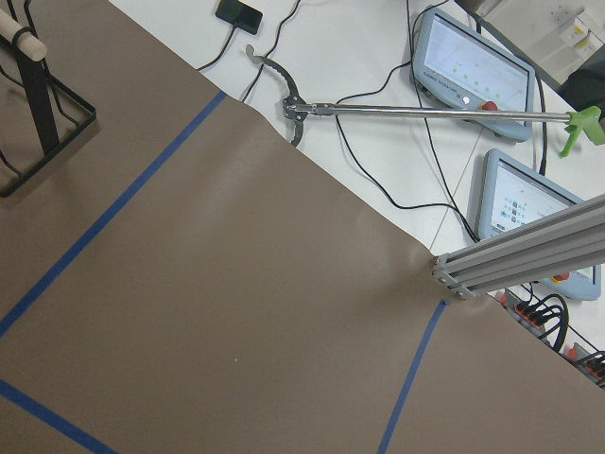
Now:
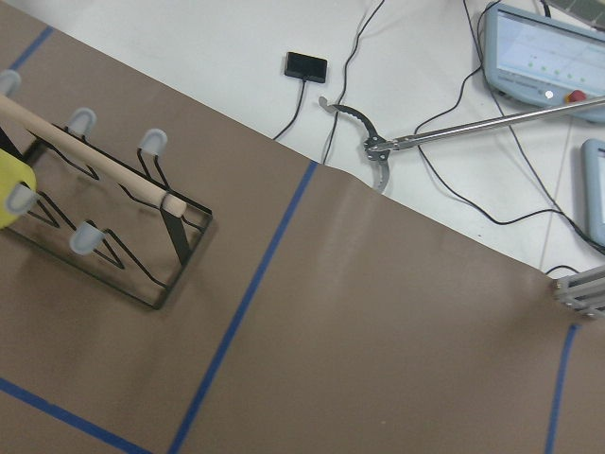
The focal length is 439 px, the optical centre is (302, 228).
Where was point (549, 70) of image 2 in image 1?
[470, 79]
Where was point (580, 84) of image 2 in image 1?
[495, 99]
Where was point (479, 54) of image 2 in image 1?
[411, 50]
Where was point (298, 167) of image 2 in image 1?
[206, 94]
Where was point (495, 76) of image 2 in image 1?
[421, 71]
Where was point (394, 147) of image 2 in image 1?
[312, 110]
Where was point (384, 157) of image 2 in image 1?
[300, 118]
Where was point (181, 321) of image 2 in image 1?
[32, 215]
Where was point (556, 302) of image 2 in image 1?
[433, 277]
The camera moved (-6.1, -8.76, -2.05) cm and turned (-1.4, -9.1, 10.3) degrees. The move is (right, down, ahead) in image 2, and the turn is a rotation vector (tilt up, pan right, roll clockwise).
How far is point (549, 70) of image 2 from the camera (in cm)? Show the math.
Match in image 1: (470, 79)
Lens distortion: small
Corrected for the turn = (470, 79) rotated by (1.4, 9.1, -10.3) degrees = (524, 19)
Disparity in y = 19 - 70 = -51 px
Pixels from centre = 19 - 228 = -209 px
Depth = (focal length * move down - pixels from centre * move ahead) / disparity = (439 * (-8.76) - (-209) * (-2.05)) / (-51) = (-3845.64 - 428.45) / (-51) = -4274.09 / (-51) = 83.8 cm
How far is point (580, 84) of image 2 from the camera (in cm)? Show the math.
Match in image 1: (495, 99)
Lens distortion: small
Corrected for the turn = (495, 99) rotated by (1.4, 9.1, -10.3) degrees = (556, 34)
Disparity in y = 34 - 84 = -50 px
Pixels from centre = 34 - 228 = -194 px
Depth = (focal length * move down - pixels from centre * move ahead) / disparity = (439 * (-8.76) - (-194) * (-2.05)) / (-50) = (-3845.64 - 397.7) / (-50) = -4243.34 / (-50) = 84.9 cm
